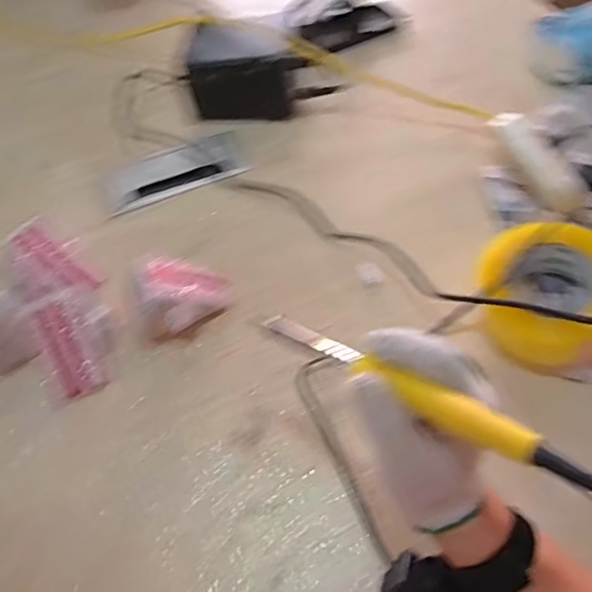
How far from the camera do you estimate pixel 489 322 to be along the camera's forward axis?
0.497 meters

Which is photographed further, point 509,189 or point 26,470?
point 509,189

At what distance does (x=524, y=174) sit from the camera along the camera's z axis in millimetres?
600

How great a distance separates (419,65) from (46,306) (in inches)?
24.28

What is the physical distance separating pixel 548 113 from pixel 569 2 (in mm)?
601

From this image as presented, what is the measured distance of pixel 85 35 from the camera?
2.745 ft

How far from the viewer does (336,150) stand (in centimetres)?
67.1

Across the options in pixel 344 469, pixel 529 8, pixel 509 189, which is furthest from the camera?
pixel 529 8

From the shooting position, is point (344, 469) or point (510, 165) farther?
point (510, 165)

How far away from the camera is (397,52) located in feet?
2.727

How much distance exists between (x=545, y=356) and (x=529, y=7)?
56.3 centimetres

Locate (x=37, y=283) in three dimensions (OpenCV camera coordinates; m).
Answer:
(-0.243, -0.013, 0.552)

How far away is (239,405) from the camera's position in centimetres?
50.7

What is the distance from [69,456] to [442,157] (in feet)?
1.598

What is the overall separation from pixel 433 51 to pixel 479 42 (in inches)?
2.65

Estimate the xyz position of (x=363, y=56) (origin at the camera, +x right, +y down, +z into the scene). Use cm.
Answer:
(10.5, -37.1, 84.3)

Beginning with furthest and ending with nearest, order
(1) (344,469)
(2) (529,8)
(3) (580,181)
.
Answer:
1. (2) (529,8)
2. (3) (580,181)
3. (1) (344,469)

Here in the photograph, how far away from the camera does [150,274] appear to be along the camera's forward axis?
0.510m

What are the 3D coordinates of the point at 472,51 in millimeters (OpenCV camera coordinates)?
(257, -357, 785)

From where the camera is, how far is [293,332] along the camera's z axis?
0.377 meters

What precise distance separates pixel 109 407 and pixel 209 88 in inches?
15.96

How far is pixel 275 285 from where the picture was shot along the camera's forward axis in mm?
640

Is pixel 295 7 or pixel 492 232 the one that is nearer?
pixel 492 232
